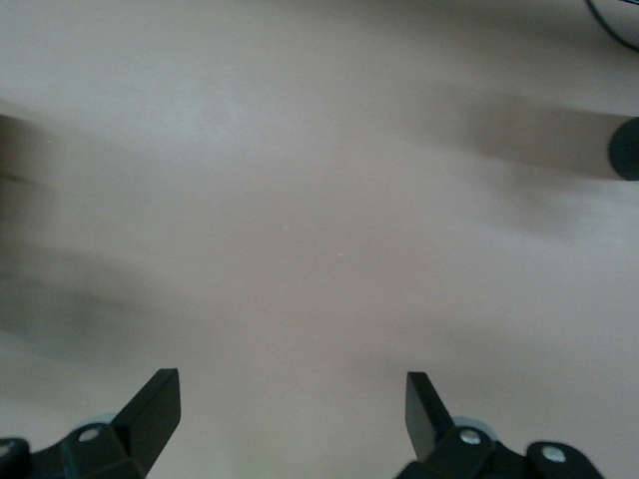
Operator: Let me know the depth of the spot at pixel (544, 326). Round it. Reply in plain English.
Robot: Measured from the camera, the spot at pixel (544, 326) is 24in away.
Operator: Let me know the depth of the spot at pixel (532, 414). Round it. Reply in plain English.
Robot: Measured from the camera, the spot at pixel (532, 414) is 25in away.
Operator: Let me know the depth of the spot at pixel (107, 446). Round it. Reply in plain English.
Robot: Measured from the camera, the spot at pixel (107, 446) is 4in away.
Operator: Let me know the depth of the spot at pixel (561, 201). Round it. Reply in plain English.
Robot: Measured from the camera, the spot at pixel (561, 201) is 23in away.
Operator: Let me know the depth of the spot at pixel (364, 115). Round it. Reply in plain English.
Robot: Measured from the camera, the spot at pixel (364, 115) is 23in away.
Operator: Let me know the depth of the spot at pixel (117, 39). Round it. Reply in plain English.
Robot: Measured from the camera, the spot at pixel (117, 39) is 23in away.
